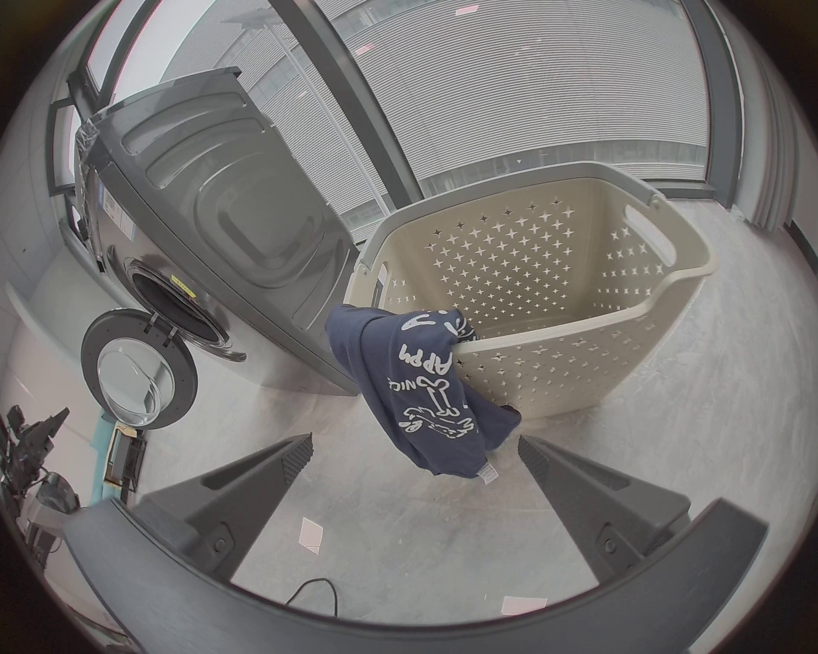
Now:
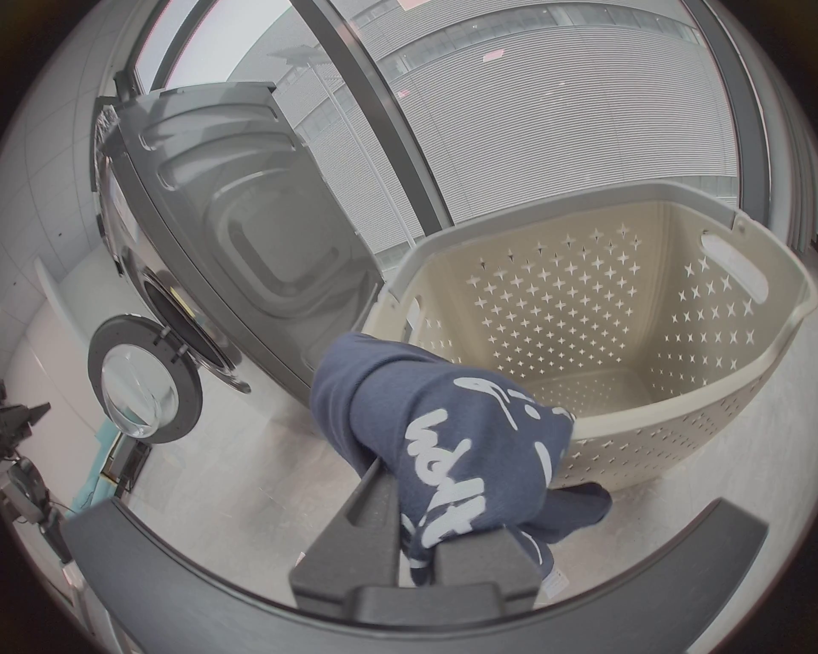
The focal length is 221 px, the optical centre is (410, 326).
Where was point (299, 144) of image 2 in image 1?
[268, 126]
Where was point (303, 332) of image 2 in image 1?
[291, 298]
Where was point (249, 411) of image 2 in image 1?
[240, 381]
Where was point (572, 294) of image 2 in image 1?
[514, 253]
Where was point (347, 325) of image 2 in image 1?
[328, 286]
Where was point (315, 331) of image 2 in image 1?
[300, 295]
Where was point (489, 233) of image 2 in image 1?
[441, 207]
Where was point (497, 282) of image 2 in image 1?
[450, 246]
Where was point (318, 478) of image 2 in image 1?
[314, 427]
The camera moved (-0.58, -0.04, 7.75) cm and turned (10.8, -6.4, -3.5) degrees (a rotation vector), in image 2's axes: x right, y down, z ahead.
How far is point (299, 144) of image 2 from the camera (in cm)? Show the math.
In image 1: (268, 126)
Lens distortion: too large to triangulate
Estimated depth ≈ 37.6 cm
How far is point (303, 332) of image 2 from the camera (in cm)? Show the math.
In image 1: (291, 298)
Lens distortion: too large to triangulate
Estimated depth ≈ 36.0 cm
